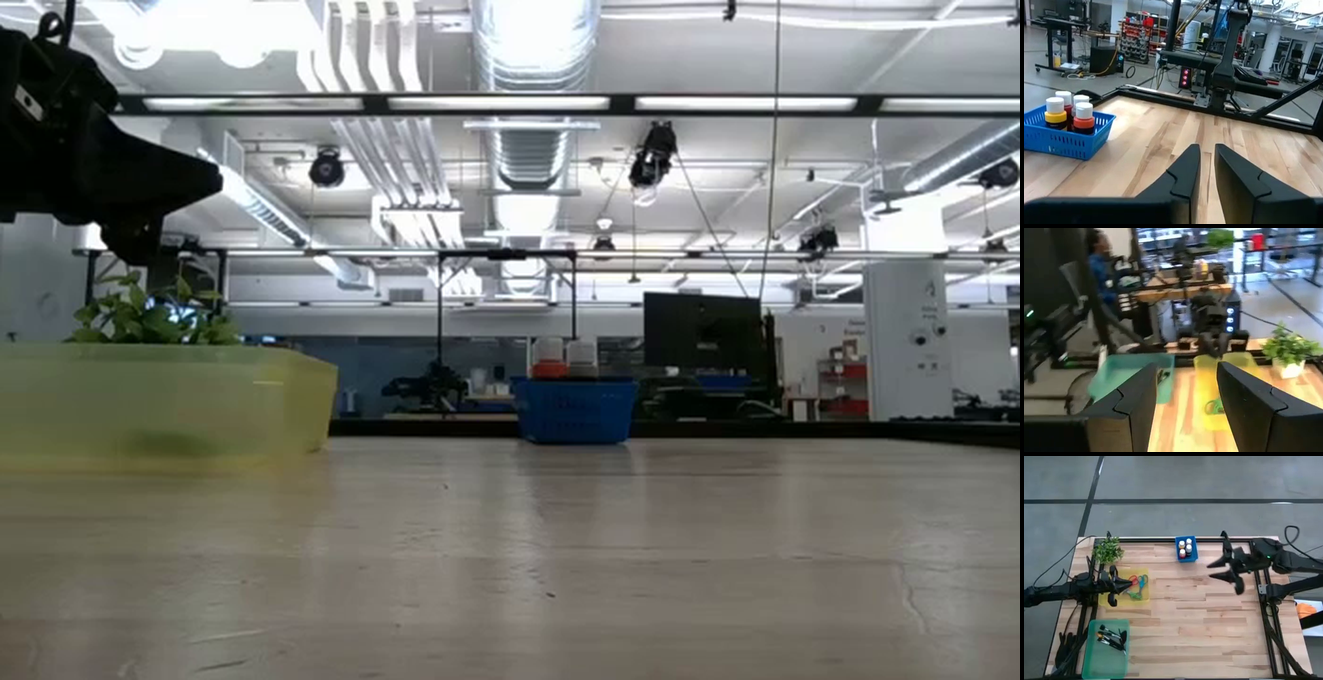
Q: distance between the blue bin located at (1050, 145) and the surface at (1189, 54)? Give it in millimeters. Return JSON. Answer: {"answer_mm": 973}
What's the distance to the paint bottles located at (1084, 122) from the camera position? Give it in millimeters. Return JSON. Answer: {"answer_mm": 379}
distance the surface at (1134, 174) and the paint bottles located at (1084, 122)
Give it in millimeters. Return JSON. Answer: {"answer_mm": 126}
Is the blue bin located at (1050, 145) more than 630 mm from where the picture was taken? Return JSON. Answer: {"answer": false}
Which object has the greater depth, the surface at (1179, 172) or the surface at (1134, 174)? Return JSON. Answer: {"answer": "surface at (1134, 174)"}
